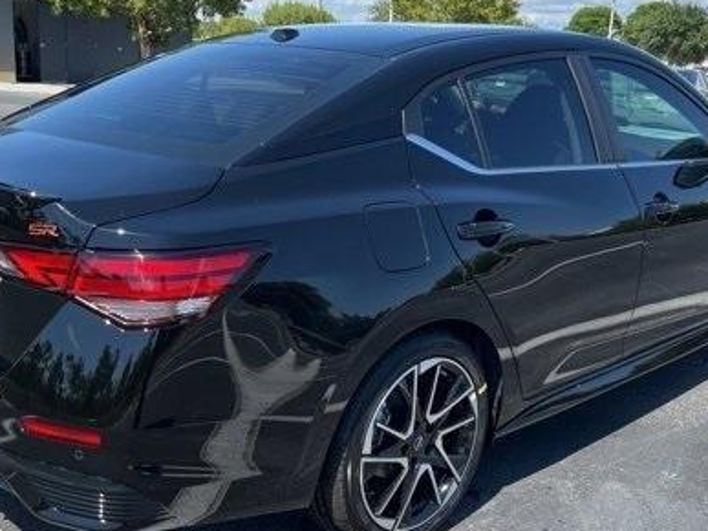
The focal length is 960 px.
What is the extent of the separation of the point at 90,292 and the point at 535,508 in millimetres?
1867

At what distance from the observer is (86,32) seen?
3560 cm

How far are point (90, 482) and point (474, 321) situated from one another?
4.22ft

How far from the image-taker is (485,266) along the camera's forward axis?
3.08 meters

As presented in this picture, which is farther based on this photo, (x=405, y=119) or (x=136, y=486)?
(x=405, y=119)

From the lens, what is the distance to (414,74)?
313 centimetres

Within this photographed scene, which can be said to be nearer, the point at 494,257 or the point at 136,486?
the point at 136,486

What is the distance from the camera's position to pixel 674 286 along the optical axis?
4071mm

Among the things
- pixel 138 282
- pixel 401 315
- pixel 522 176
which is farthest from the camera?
pixel 522 176

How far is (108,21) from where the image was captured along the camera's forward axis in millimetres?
36263

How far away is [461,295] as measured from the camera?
2976 millimetres

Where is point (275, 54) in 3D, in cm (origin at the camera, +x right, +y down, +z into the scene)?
(-28, -76, 350)

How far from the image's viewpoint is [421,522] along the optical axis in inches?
123

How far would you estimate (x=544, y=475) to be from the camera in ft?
12.1

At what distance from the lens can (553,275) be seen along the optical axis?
11.0 ft

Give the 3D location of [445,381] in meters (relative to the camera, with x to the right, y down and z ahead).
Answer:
(0.29, 0.37, 3.10)

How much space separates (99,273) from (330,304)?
630 millimetres

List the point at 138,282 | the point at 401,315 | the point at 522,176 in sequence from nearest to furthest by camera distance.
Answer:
the point at 138,282, the point at 401,315, the point at 522,176

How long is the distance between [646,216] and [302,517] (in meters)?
1.78

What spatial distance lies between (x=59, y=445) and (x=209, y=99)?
1.29m

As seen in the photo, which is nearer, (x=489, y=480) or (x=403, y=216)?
(x=403, y=216)

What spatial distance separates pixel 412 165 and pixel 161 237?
93 cm

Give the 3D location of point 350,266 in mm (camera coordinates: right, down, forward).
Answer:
(-10, 3, 2664)
